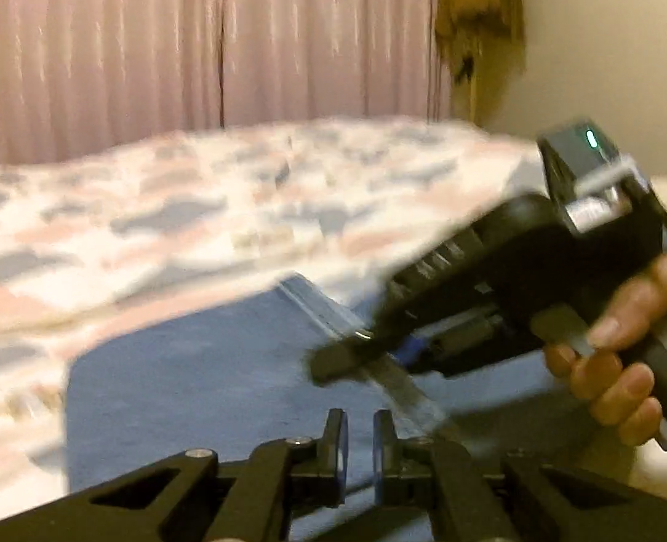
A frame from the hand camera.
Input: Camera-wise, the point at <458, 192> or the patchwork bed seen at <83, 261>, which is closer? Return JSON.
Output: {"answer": "patchwork bed seen at <83, 261>"}
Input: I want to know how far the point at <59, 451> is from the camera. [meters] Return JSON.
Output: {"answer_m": 0.253}
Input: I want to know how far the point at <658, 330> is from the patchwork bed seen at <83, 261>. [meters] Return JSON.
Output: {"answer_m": 0.639}
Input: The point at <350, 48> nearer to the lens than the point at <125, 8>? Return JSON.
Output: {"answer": false}
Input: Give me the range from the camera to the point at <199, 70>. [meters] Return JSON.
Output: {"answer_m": 1.795}
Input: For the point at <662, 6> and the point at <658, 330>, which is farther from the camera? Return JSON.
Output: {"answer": "point at <662, 6>"}
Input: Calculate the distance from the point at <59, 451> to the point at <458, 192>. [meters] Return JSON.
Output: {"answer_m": 0.756}
